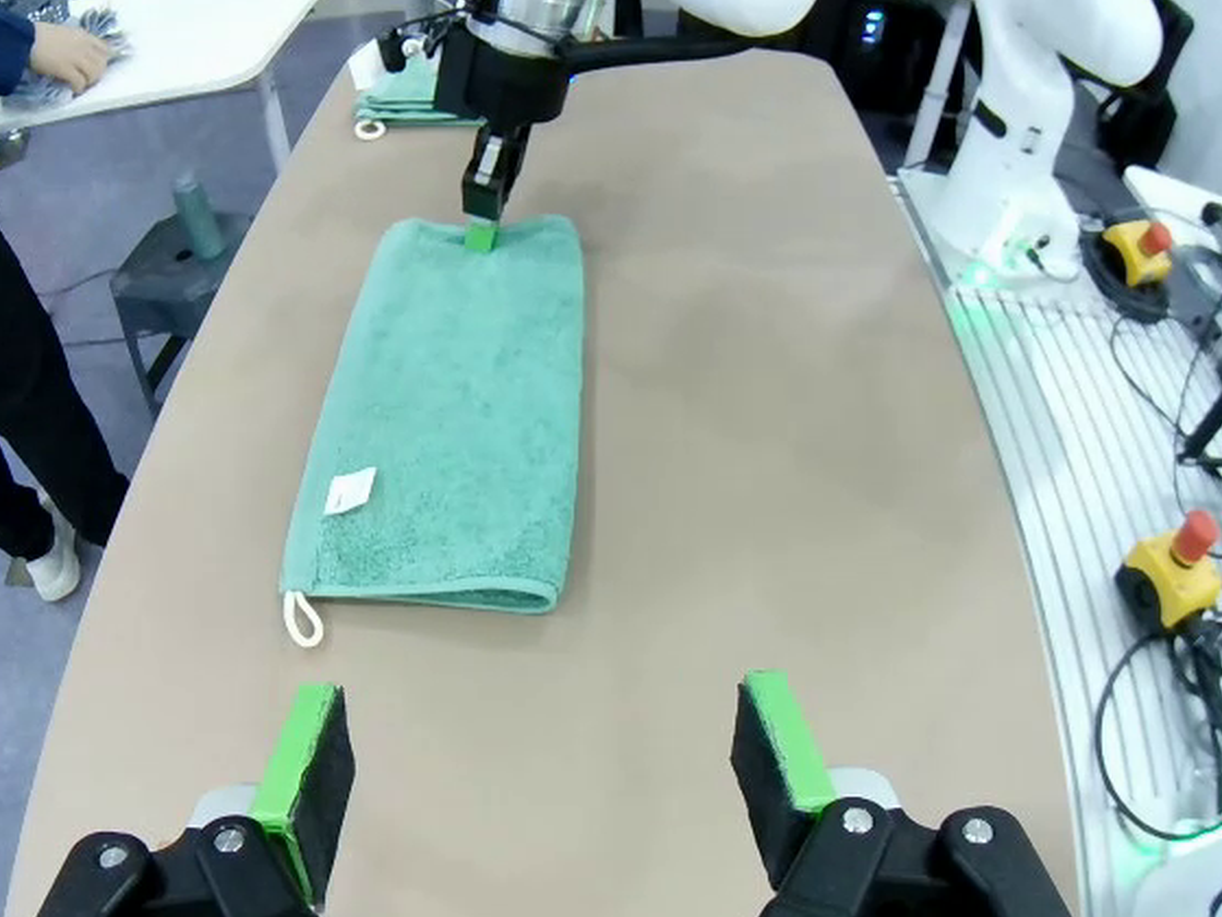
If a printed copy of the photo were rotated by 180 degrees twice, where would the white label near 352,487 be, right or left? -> left
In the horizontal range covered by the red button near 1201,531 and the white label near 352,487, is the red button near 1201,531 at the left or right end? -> right
